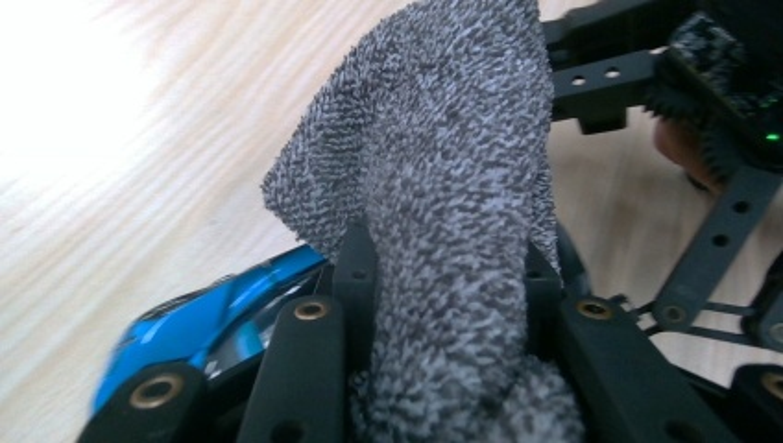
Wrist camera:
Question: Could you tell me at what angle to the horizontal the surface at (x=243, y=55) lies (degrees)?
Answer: 0°

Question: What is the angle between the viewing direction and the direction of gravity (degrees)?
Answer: 30°

